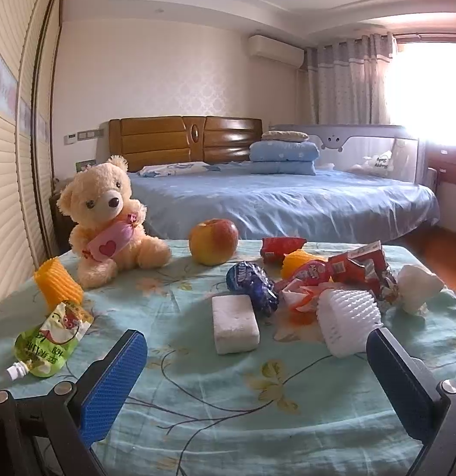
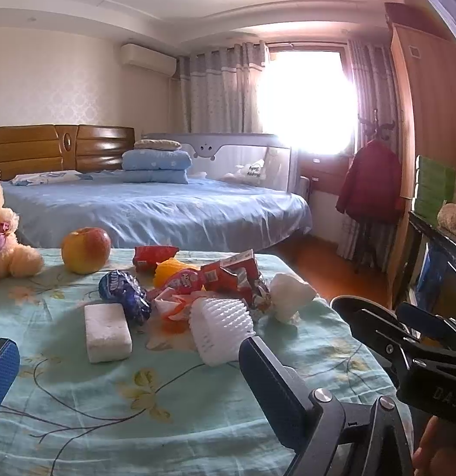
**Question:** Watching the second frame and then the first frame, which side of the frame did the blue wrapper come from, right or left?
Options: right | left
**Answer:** left

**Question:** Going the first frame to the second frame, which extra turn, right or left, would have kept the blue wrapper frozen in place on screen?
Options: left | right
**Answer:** left

